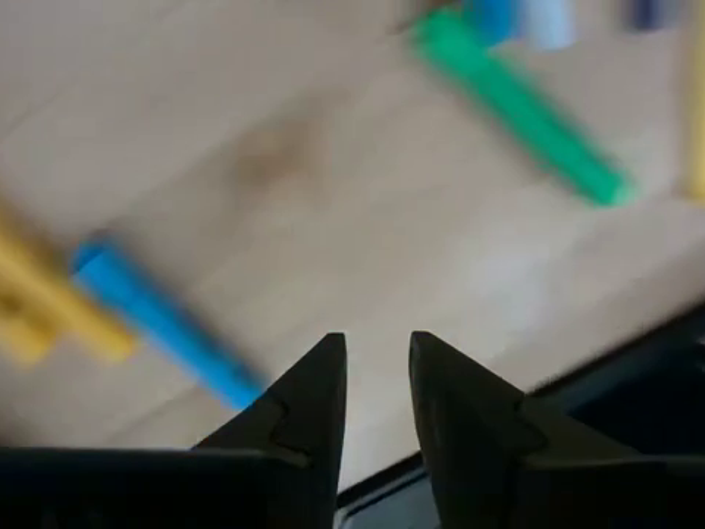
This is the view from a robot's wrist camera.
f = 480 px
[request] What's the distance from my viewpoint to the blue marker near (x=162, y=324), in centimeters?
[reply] 20.8
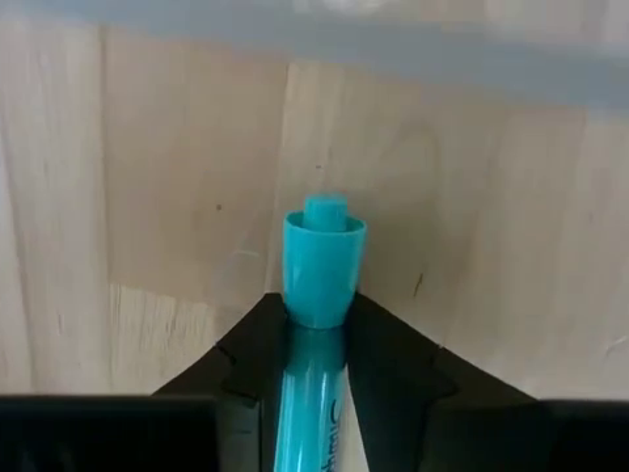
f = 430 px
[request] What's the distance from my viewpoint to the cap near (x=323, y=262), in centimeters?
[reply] 8.2
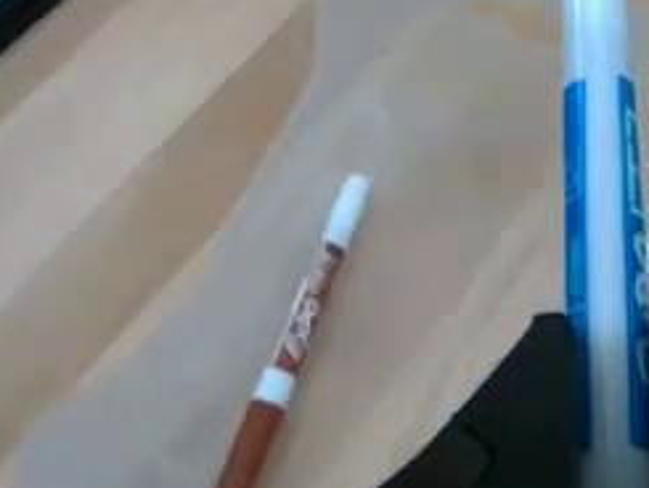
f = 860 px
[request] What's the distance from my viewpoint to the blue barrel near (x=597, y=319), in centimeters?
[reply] 9.9
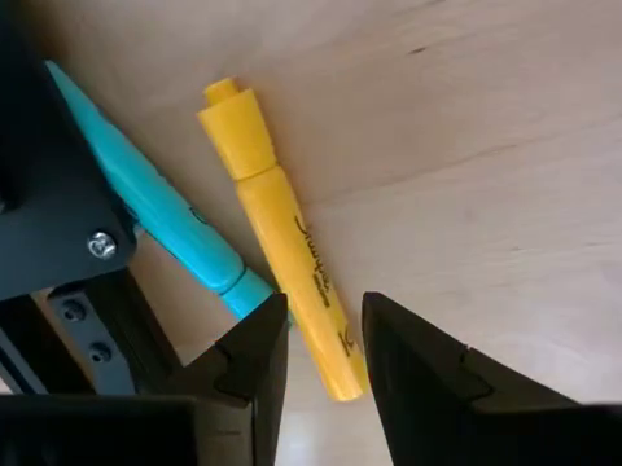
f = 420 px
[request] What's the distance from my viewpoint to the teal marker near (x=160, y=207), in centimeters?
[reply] 14.4
